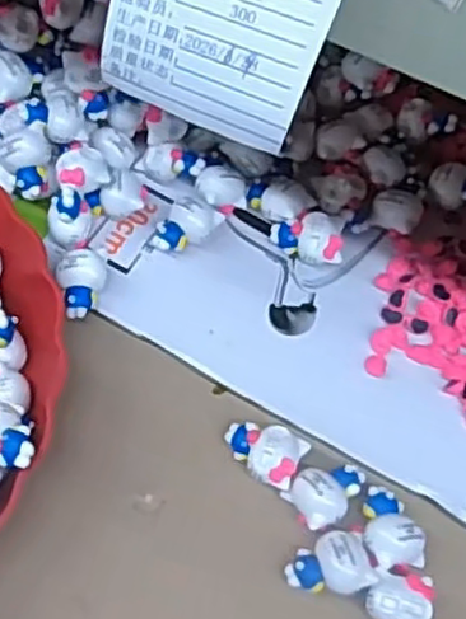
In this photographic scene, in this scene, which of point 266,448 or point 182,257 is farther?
point 182,257

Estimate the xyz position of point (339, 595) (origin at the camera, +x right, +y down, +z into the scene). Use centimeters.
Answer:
(4.4, 12.0, 38.2)

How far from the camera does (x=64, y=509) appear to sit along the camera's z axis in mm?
385

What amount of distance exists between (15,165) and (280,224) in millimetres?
134

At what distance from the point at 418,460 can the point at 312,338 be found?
2.86 inches

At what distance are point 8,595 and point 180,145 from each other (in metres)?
0.230

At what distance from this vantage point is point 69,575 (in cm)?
37.3

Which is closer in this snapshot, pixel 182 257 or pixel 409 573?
pixel 409 573

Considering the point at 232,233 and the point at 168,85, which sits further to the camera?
the point at 232,233

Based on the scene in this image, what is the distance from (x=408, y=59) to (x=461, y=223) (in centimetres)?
25.5

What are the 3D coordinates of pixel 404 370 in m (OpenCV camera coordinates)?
(0.079, 0.028, 0.425)

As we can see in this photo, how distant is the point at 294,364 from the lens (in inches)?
16.48

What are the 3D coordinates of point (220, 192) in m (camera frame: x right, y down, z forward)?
(-0.007, -0.059, 0.439)

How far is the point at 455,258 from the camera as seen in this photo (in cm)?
45.2

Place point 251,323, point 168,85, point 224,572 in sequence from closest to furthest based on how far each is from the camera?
1. point 168,85
2. point 224,572
3. point 251,323

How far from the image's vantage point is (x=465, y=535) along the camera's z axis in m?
0.397

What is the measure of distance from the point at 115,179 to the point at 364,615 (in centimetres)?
22.7

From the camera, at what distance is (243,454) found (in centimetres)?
40.0

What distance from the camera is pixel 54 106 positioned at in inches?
16.53

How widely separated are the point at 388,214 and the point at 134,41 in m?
0.263

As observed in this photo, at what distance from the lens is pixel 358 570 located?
0.374 metres

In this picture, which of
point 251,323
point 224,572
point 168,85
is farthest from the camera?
point 251,323

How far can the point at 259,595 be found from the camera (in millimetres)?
380
